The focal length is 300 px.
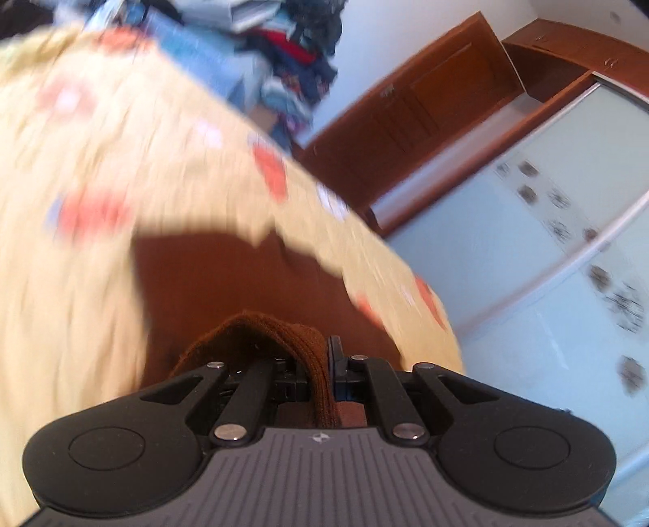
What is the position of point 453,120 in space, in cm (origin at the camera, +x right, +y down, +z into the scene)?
(123.3, -141.9, 241.2)

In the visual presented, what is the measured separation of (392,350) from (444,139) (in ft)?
8.86

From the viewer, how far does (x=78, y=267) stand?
188 millimetres

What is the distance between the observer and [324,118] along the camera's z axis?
236.9 centimetres

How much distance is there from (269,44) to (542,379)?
7.225ft

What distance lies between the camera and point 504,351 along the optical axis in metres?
0.97

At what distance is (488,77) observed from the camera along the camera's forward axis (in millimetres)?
2068

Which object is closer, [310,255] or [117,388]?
[117,388]

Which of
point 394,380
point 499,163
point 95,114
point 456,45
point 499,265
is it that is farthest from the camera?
point 456,45

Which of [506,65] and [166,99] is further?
[506,65]

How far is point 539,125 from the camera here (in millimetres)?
1278

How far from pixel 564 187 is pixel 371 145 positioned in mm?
1825

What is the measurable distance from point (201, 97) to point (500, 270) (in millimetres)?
1264

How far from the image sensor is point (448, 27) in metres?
1.78

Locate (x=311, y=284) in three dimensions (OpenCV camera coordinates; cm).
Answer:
(-1.6, 2.0, 44.0)

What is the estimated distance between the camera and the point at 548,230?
1.04 metres

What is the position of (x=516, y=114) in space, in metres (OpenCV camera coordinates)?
(1.835, -1.478, 2.139)

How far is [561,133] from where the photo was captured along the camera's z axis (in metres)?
1.13

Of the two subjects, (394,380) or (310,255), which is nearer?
(394,380)

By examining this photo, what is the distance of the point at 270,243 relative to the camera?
421 mm

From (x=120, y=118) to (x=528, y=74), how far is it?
3.08 meters

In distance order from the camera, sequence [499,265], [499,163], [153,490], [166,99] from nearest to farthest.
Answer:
[153,490] < [166,99] < [499,265] < [499,163]

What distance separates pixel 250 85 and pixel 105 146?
1672 mm
